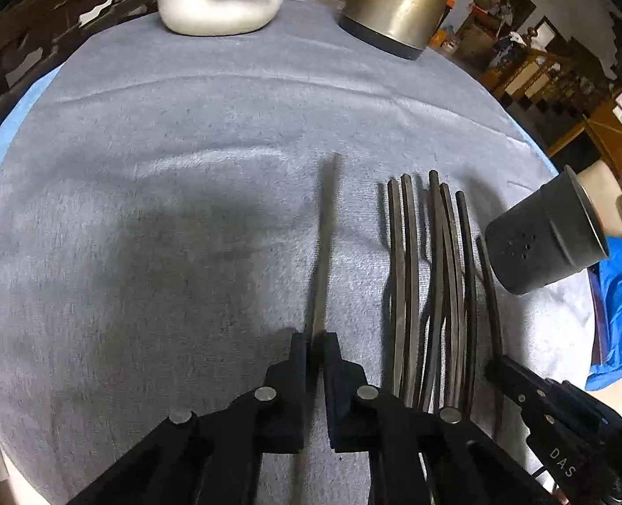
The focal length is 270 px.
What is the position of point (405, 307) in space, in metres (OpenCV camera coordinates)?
(0.054, 0.031, 0.146)

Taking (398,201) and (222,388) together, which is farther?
(398,201)

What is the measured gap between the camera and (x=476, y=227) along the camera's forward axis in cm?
20.5

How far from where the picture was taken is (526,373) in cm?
12.1

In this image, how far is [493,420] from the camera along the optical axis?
0.452 feet

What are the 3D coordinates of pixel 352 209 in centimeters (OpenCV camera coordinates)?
(2.6, -2.7, 16.8)

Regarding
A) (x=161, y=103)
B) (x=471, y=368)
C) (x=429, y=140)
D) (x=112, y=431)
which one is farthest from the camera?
(x=429, y=140)

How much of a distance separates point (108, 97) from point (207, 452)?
0.845 ft

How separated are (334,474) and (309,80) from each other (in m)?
0.30

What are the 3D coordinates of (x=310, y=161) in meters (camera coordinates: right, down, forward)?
(0.000, -0.061, 0.175)

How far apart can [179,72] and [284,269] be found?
20.7 centimetres

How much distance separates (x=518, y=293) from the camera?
18.4 centimetres

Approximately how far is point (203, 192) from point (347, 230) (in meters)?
0.09

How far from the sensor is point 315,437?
0.11m

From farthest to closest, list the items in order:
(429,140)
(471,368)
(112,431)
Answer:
(429,140) > (471,368) > (112,431)

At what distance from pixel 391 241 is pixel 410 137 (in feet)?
0.42

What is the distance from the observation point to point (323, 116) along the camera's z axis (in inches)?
7.93

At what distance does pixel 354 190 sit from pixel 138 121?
0.542 feet

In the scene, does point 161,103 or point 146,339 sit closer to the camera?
point 146,339

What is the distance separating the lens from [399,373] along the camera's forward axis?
5.04 inches

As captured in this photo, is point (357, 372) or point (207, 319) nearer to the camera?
point (357, 372)

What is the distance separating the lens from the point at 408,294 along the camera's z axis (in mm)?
149

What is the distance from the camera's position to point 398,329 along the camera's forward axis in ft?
0.45
